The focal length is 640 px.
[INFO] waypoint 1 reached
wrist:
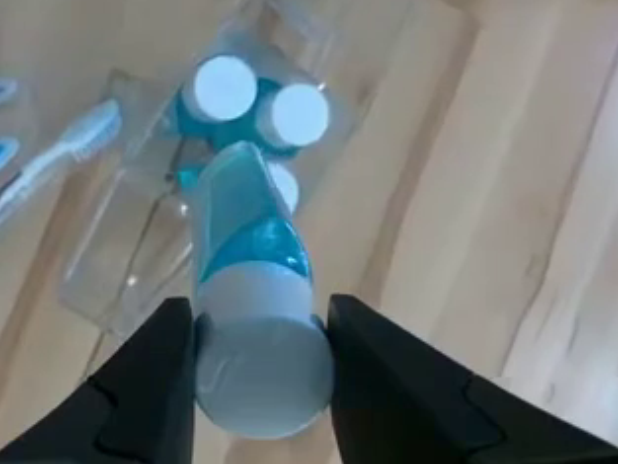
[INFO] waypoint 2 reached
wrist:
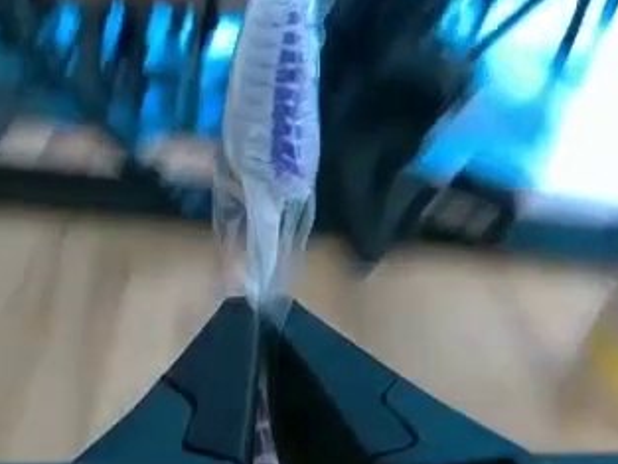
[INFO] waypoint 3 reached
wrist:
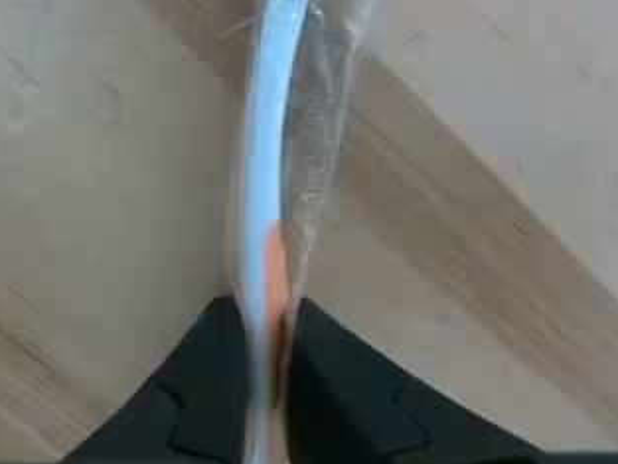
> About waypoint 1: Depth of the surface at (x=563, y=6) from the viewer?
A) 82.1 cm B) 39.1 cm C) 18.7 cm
B
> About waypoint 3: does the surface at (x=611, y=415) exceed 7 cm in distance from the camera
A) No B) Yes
B
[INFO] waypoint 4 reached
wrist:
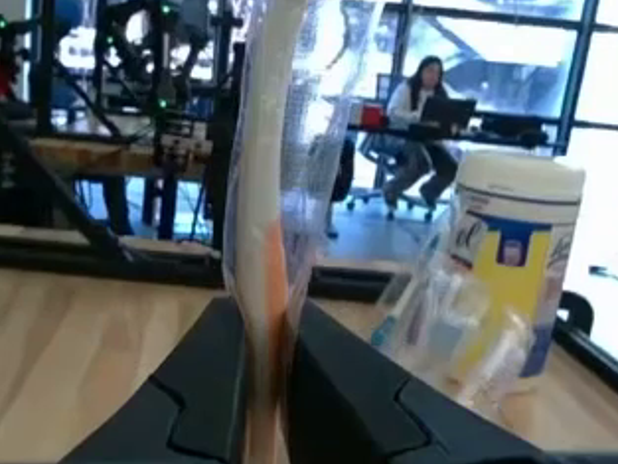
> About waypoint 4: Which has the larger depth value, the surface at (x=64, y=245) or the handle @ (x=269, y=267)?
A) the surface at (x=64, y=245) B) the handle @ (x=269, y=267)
A
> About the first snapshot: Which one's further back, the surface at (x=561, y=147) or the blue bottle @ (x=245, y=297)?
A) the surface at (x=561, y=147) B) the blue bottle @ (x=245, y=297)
A
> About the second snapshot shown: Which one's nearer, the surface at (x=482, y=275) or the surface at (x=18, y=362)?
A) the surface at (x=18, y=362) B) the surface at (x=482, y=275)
A
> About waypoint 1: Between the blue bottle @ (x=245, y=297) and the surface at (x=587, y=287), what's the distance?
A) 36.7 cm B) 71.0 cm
A
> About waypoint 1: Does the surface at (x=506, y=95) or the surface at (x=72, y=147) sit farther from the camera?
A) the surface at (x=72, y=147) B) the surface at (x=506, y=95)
B
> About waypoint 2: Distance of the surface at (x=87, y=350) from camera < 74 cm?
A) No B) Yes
B
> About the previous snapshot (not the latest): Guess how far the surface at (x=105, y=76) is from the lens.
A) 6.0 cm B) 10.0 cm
B
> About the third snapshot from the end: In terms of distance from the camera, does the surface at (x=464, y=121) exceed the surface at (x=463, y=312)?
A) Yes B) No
B
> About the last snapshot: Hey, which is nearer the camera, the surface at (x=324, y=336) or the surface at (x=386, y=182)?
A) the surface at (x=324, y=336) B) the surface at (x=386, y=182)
A
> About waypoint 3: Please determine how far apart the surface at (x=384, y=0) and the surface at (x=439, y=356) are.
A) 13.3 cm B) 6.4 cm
B
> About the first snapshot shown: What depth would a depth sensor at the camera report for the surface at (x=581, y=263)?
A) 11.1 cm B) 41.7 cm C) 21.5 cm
B
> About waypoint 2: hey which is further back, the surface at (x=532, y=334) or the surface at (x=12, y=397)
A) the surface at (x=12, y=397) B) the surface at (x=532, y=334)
B
